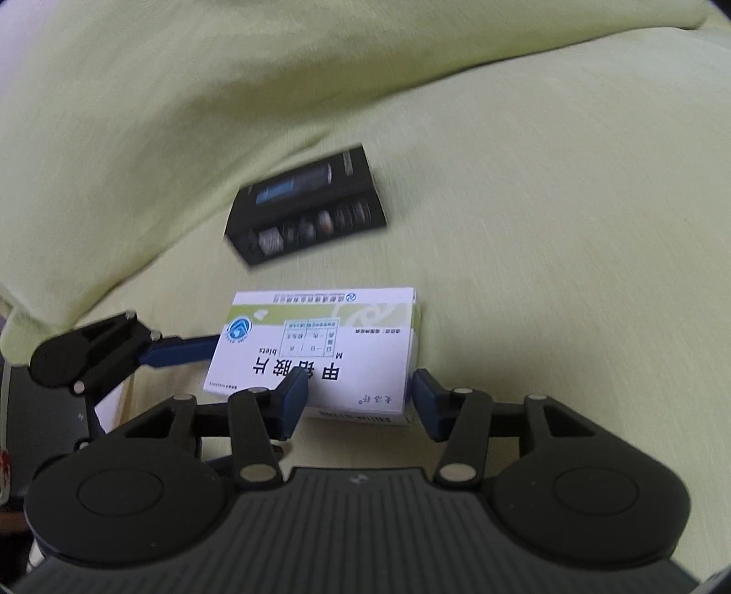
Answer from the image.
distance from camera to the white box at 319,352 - 5.8 in
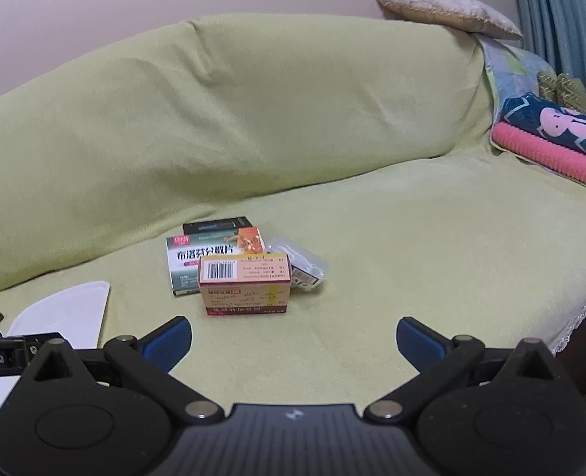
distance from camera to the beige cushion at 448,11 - 28.5 in
